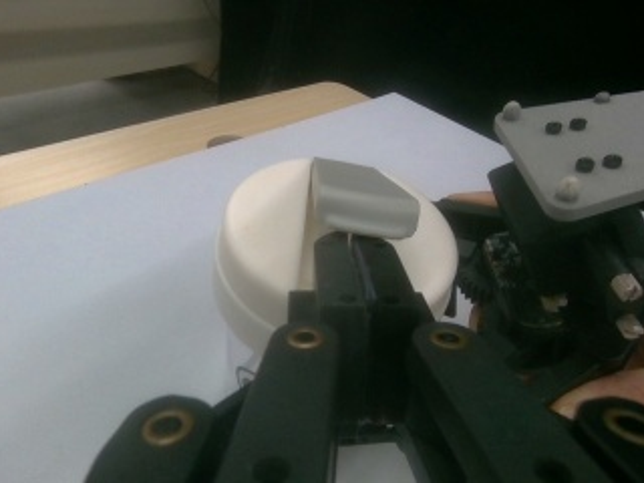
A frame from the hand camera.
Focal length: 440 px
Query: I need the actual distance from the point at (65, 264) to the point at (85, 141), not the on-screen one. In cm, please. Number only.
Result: 18.3
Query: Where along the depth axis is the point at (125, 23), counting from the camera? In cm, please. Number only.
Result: 133.1
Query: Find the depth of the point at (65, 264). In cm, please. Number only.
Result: 25.6
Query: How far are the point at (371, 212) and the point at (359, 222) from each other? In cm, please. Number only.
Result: 0.4
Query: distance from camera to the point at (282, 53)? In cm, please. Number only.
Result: 125.7
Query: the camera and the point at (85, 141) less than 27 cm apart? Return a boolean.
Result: False
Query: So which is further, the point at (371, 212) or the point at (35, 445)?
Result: point at (35, 445)
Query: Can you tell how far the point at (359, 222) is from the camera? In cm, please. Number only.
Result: 11.5
